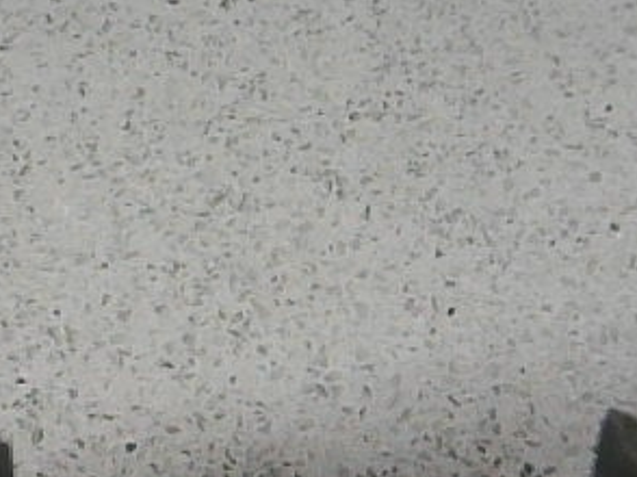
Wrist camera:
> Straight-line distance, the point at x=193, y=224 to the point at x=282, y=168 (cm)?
2.6
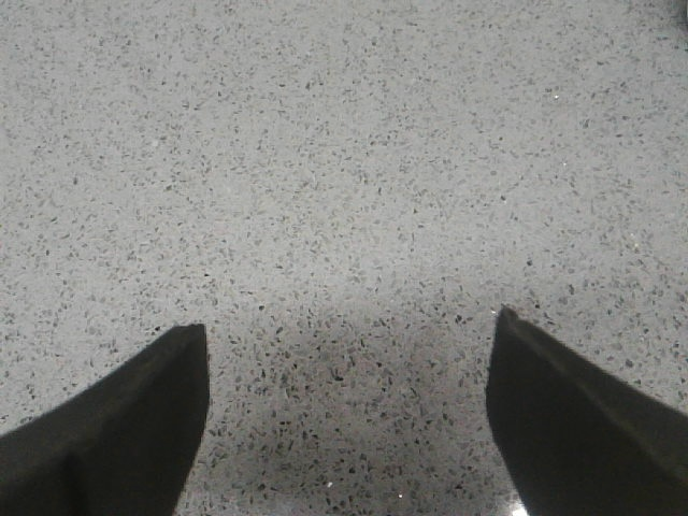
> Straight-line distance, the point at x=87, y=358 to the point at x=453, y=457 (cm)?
15.8
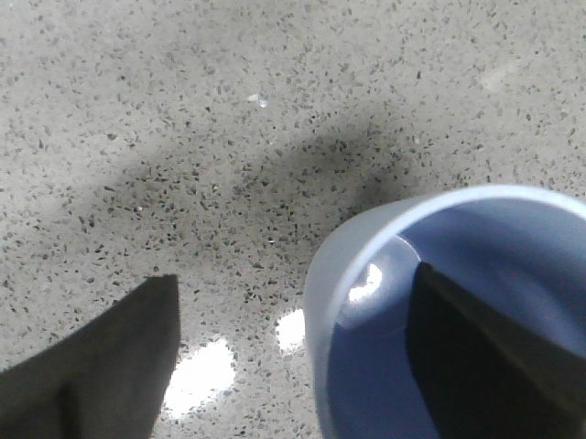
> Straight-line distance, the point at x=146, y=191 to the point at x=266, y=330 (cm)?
7.7
